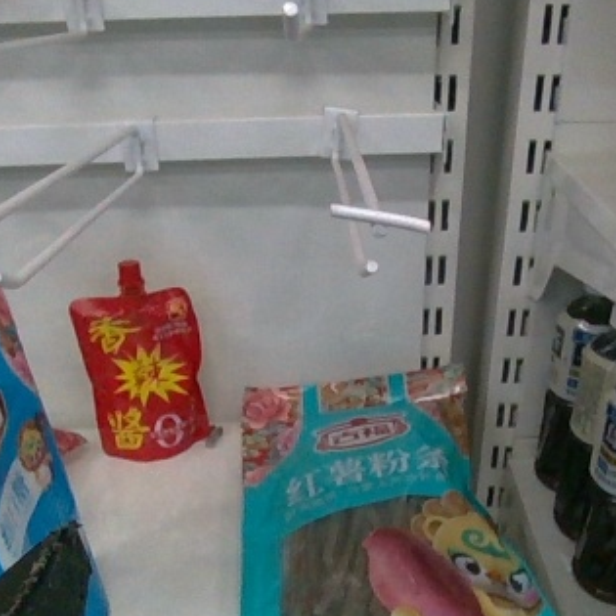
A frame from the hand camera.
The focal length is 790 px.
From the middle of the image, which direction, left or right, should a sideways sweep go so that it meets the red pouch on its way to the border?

left

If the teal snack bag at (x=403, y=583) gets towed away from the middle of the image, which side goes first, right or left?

right

